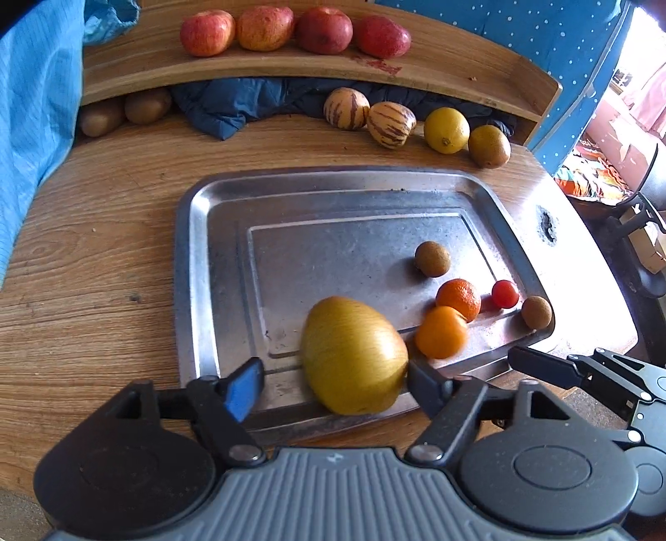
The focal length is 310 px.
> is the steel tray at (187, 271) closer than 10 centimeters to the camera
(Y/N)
N
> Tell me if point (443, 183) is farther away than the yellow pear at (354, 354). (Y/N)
Y
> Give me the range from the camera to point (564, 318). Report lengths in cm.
about 23.7 centimeters
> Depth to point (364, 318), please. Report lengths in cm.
about 14.1 centimeters
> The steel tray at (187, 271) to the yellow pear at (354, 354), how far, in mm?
about 118 millimeters
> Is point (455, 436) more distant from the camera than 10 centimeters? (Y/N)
N
